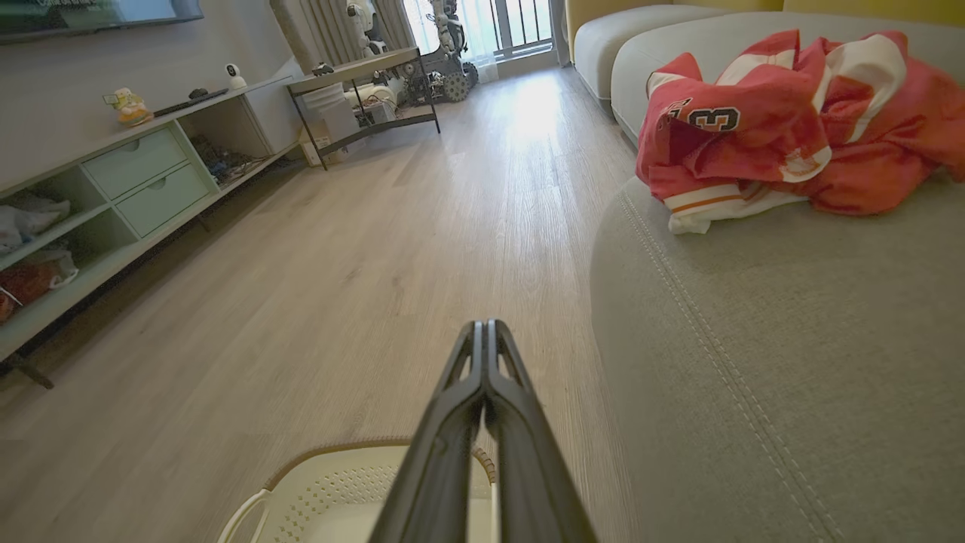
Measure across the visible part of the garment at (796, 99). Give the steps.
True size ≈ 12.1 cm
Edges: (789, 31), (808, 199)
Size in the image = √((808 - 789)² + (199 - 31)²) = 169 px
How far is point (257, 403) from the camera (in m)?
0.794
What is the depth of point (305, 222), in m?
1.628
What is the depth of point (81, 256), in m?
1.368
